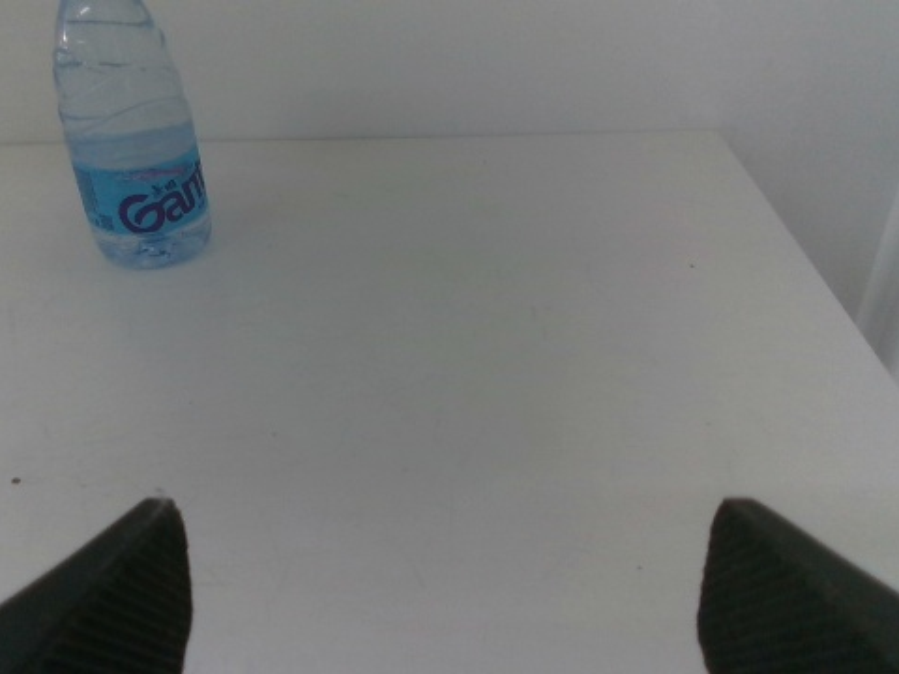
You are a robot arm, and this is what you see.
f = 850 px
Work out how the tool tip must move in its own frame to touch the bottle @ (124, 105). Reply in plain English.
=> It's 14.6 centimetres to the left, 3.1 centimetres up and 33.8 centimetres forward.
